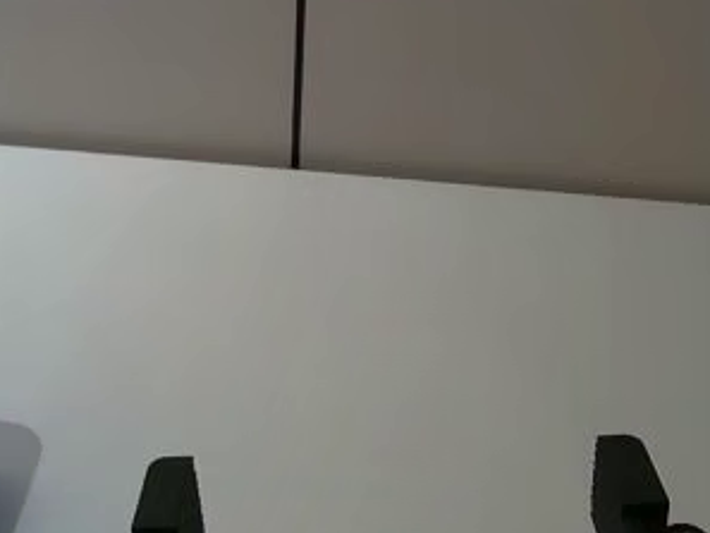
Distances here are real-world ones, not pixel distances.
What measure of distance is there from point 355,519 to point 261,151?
0.744 feet

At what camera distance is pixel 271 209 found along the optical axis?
47.8cm

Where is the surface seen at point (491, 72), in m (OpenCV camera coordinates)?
(0.068, -0.097, 0.468)

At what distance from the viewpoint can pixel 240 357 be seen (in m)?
0.403

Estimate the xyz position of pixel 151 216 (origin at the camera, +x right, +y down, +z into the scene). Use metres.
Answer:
(-0.100, -0.025, 0.467)

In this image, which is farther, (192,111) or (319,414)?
(192,111)

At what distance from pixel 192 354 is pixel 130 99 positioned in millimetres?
160

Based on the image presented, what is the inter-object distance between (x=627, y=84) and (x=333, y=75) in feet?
0.484

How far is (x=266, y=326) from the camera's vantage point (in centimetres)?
41.8

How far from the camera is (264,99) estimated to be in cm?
48.6

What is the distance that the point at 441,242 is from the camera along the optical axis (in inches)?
18.39

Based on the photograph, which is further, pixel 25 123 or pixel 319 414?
pixel 25 123

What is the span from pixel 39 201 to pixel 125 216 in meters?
0.044

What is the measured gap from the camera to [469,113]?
1.591ft

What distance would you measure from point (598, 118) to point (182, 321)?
0.767 ft

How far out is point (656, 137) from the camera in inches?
19.12

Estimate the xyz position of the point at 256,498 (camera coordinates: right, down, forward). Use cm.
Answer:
(-3.6, 8.6, 35.3)

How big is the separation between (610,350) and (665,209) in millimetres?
114

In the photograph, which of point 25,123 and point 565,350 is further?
point 25,123

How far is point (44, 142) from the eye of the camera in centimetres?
51.1

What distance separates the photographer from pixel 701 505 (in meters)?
0.363

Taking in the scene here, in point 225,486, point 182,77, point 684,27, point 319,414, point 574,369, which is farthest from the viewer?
point 182,77

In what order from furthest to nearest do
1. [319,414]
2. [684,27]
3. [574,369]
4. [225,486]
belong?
[684,27], [574,369], [319,414], [225,486]
